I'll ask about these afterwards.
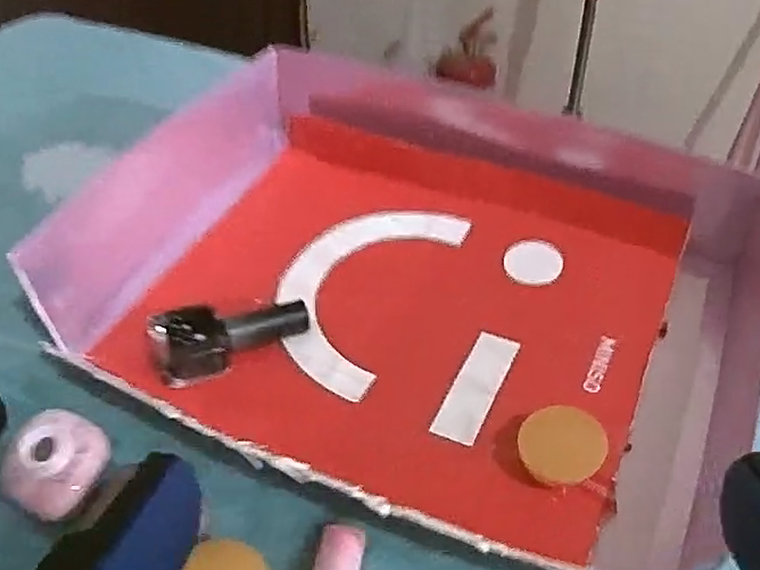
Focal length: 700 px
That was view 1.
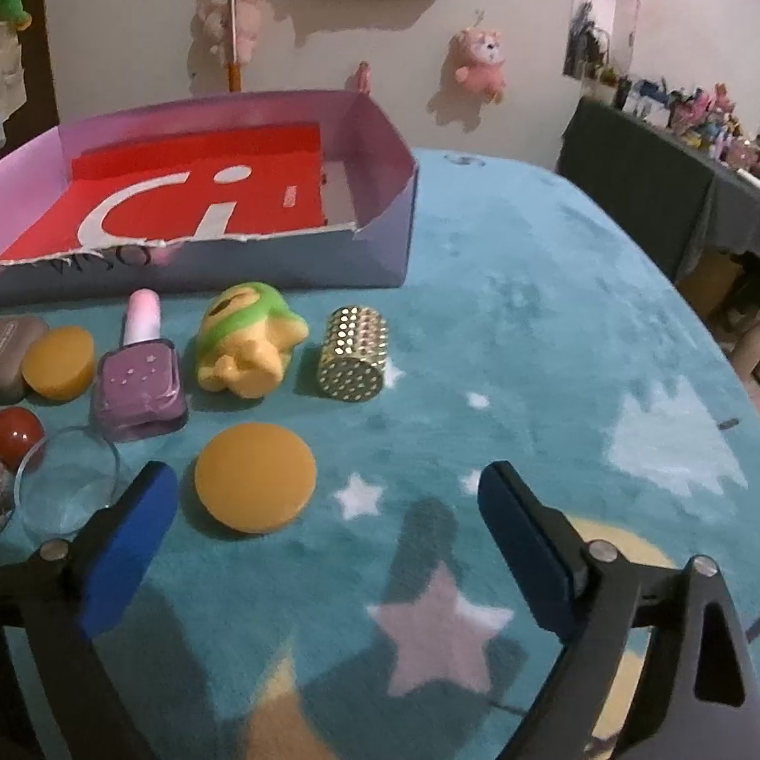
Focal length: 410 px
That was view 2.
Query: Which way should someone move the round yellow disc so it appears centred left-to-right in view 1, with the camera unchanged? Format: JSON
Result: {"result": "left"}
